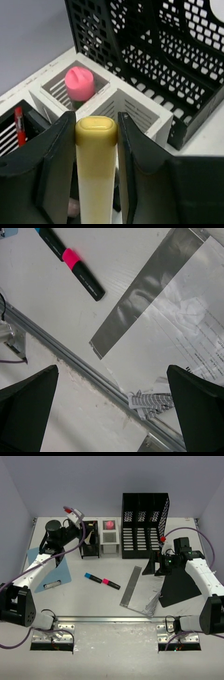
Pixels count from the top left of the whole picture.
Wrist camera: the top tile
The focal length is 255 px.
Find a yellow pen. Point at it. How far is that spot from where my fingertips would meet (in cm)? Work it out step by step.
Where the fingertips would meet: pixel (95, 118), depth: about 14.9 cm
Yellow pen: pixel (94, 191), depth: about 15.3 cm
Ahead = object depth - fingertip depth = 15.3 - 14.9 = 0.4 cm
Right of the fingertips: about -0.1 cm
Down from the fingertips: about 4.4 cm
Straight-line distance = sqrt(ahead^2 + right^2 + down^2) = sqrt(0.4^2 + (-0.1)^2 + 4.4^2) = 4.4 cm
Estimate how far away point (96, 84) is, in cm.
39.4
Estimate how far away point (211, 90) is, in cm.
46.0
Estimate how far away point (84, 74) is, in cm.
36.1
